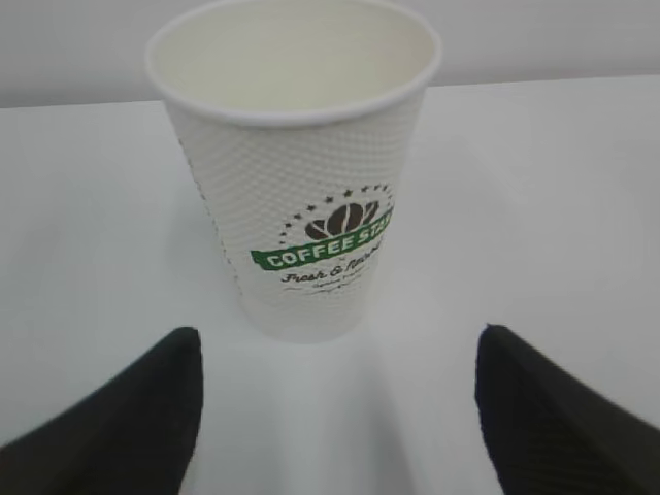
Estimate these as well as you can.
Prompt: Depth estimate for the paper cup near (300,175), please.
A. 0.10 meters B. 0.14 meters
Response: B.

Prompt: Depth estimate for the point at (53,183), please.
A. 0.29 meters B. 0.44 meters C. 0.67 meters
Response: A.

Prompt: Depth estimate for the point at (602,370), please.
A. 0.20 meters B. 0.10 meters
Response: A.

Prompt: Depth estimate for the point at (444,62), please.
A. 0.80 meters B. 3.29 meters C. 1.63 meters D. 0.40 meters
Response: D.

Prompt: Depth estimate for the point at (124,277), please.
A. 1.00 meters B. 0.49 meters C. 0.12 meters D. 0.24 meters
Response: D.

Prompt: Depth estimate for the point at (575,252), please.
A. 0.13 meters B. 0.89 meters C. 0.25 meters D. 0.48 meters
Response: C.

